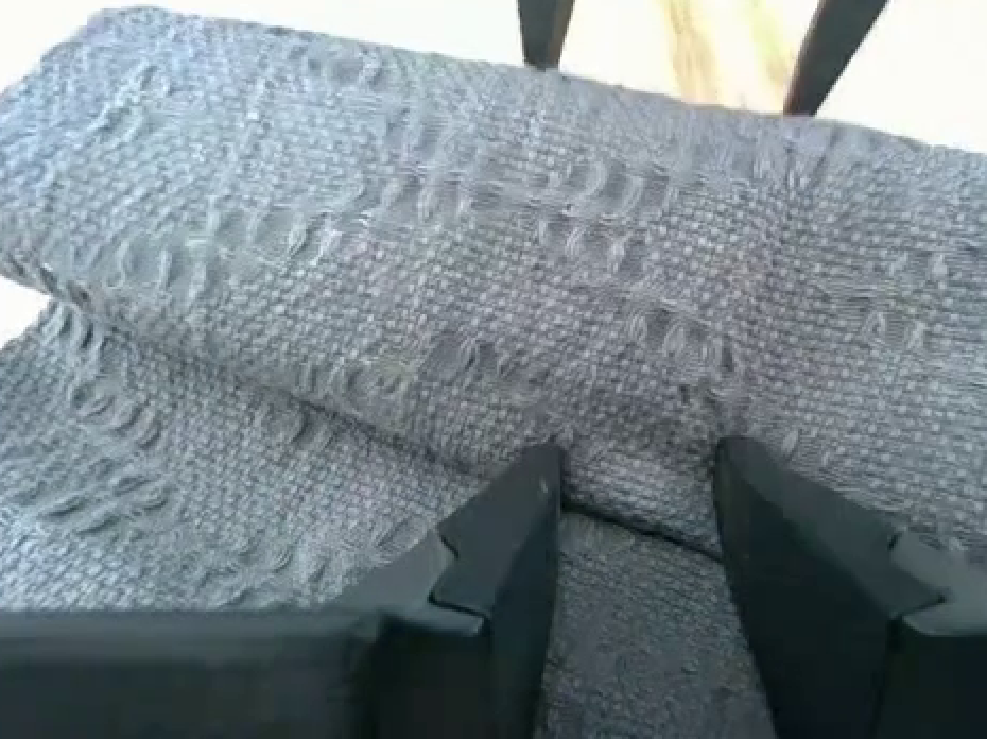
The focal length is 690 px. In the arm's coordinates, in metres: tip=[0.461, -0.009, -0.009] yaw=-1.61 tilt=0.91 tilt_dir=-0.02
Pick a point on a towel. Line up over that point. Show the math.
Towel: at (642, 453)
Going straight down, the gripper lands at: (648, 483)
Gap right in the picture ≈ -0.002 m
Gap up in the picture ≈ 0.001 m
Picture right, in the arm's axes = (cos(yaw), sin(yaw)) = (cos(-1.61), sin(-1.61)) = (-0.039, -0.999)
Picture up, in the arm's axes = (-sin(yaw), cos(yaw)) = (0.999, -0.039)
Move = gap right × picture right + gap up × picture up = -0.002 × (-0.039, -0.999) + 0.001 × (0.999, -0.039) = (0.001, 0.002) m
Goal = tip + move = (0.461, -0.009) + (0.001, 0.002) = (0.462, -0.007) m
Distance to move = √(0.001² + 0.002²) = 0.002 m
Already lined up (within 0.02 m)? 0.002 < 0.02, so yes
